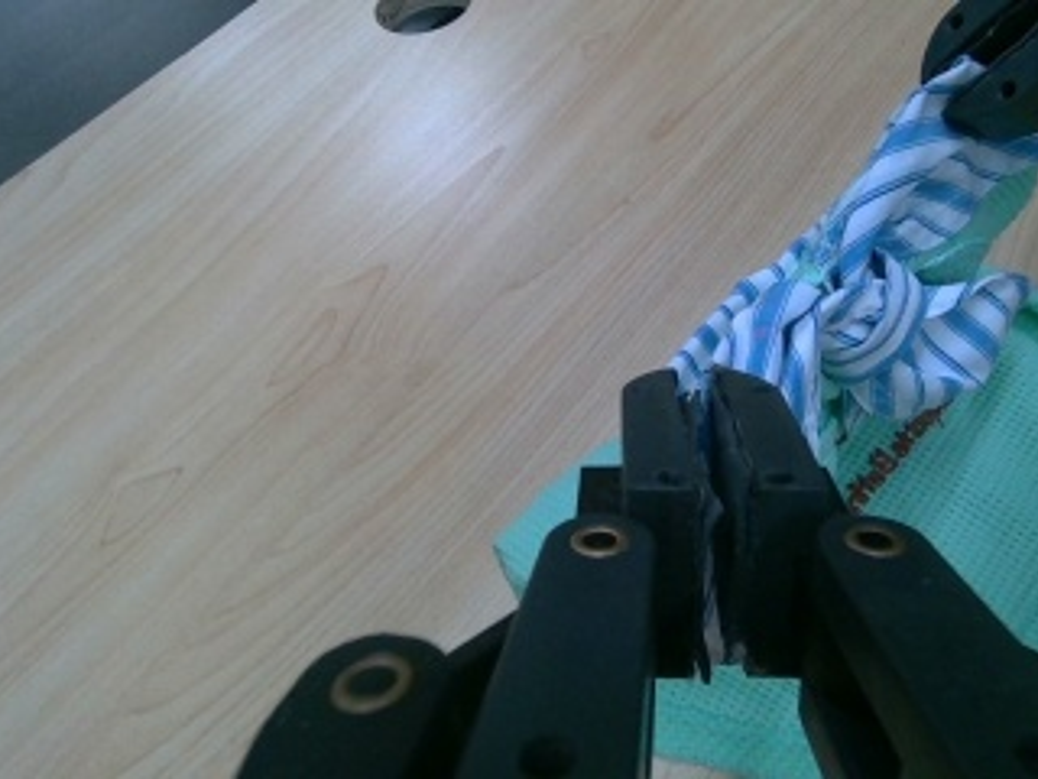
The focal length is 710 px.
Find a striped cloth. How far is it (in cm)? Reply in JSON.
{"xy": [867, 342], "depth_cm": 14.0}
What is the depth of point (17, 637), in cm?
20.8
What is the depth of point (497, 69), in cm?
31.8
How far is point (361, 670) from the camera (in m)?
0.059
